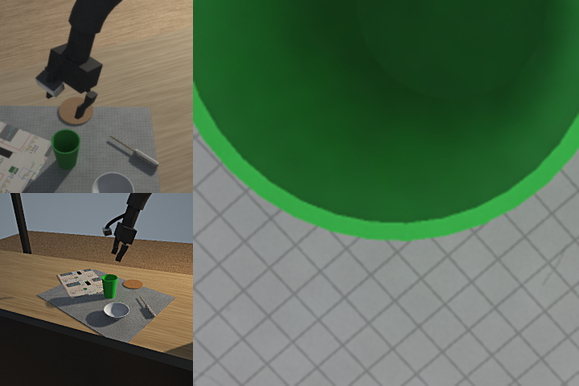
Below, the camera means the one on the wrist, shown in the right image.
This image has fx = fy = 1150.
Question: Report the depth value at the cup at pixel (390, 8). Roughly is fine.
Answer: 28 cm

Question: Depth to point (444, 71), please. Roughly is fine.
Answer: 28 cm

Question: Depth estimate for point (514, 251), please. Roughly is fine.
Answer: 29 cm

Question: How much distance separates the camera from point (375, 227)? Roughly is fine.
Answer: 19 cm

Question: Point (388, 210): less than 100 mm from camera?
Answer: No

